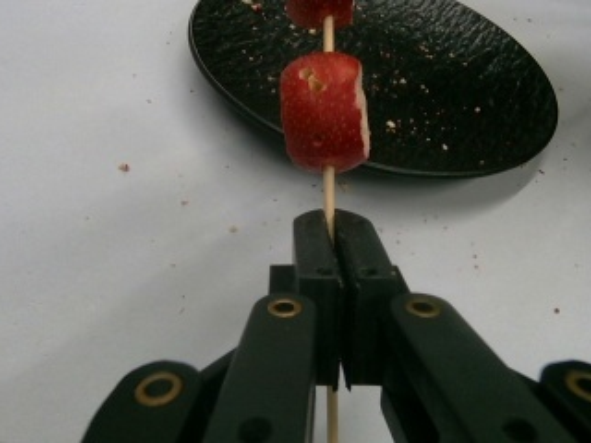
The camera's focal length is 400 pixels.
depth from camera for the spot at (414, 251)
17.0 centimetres

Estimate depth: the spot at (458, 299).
15.9 centimetres

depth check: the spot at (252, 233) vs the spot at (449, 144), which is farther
the spot at (449, 144)

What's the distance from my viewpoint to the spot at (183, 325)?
13.4 centimetres

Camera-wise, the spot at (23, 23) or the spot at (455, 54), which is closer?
the spot at (23, 23)

